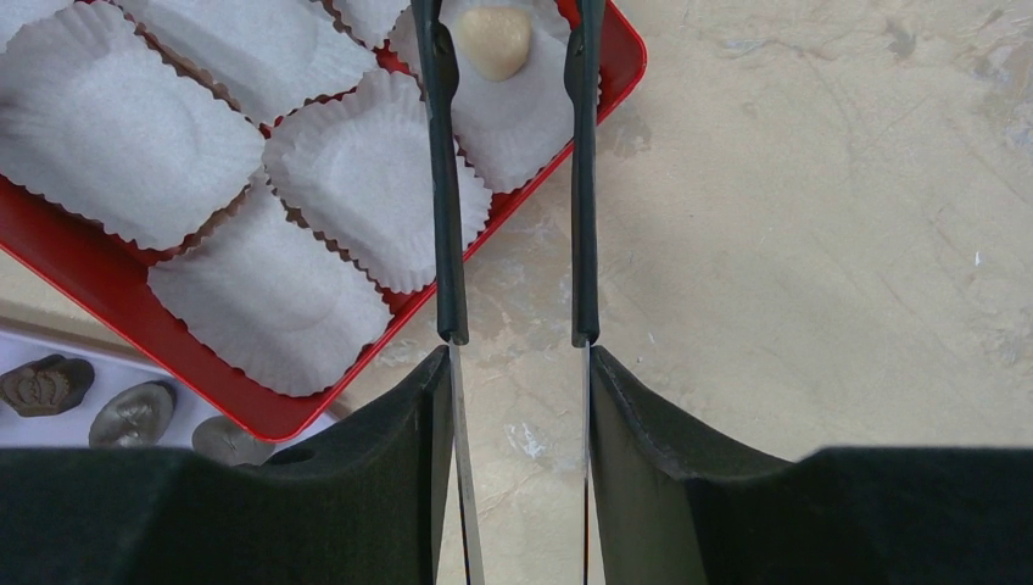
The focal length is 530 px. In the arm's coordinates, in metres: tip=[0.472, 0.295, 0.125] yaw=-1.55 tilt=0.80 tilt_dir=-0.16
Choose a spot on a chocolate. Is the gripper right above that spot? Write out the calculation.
Chocolate: pixel (44, 386)
Spot straight below the gripper: (482, 307)
Error right in the image ≈ -0.178 m
Error up in the image ≈ -0.025 m
Image right, in the arm's axes = (cos(yaw), sin(yaw)) = (cos(-1.55), sin(-1.55)) = (0.021, -1.000)
Image up, in the arm's axes = (-sin(yaw), cos(yaw)) = (1.000, 0.021)
Move = error right × image right + error up × image up = -0.178 × (0.021, -1.000) + (-0.025) × (1.000, 0.021) = (-0.029, 0.177) m
New position = tip + move = (0.472, 0.295) + (-0.029, 0.177) = (0.443, 0.472) m
Distance to move = √((-0.029)² + 0.177²) = 0.179 m
Lined up (within 0.02 m)? 0.179 ≥ 0.02, so no
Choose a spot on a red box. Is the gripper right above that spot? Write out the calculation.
Red box: pixel (77, 256)
Spot straight below the gripper: (482, 307)
Error right in the image ≈ -0.146 m
Error up in the image ≈ 0.028 m
Image right, in the arm's axes = (cos(yaw), sin(yaw)) = (cos(-1.55), sin(-1.55)) = (0.021, -1.000)
Image up, in the arm's axes = (-sin(yaw), cos(yaw)) = (1.000, 0.021)
Move = error right × image right + error up × image up = -0.146 × (0.021, -1.000) + 0.028 × (1.000, 0.021) = (0.025, 0.147) m
New position = tip + move = (0.472, 0.295) + (0.025, 0.147) = (0.497, 0.442) m
Distance to move = √(0.025² + 0.147²) = 0.149 m
Lined up (within 0.02 m)? 0.149 ≥ 0.02, so no
